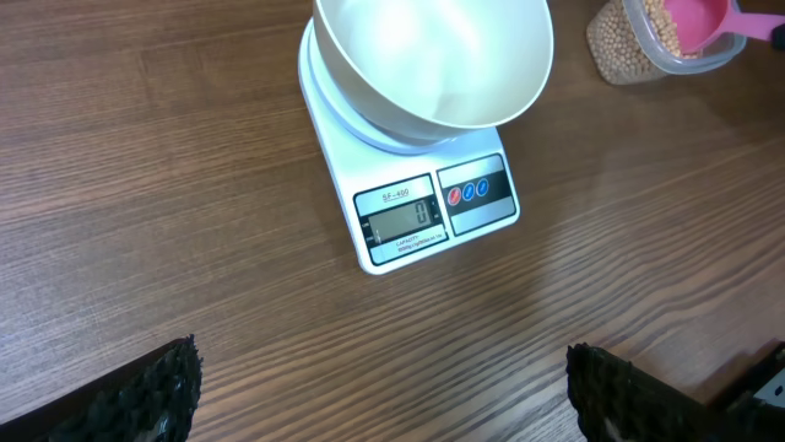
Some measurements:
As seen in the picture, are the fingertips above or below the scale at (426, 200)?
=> below
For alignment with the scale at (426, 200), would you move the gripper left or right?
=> right
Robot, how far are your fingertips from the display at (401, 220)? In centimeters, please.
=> about 20.9 cm
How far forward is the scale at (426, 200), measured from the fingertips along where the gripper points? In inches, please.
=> about 8.5 in
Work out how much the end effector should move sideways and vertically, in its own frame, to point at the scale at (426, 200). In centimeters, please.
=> 2.6 cm right; 4.9 cm down
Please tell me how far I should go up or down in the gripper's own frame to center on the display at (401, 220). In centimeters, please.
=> 5.9 cm down
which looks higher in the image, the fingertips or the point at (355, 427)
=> the fingertips
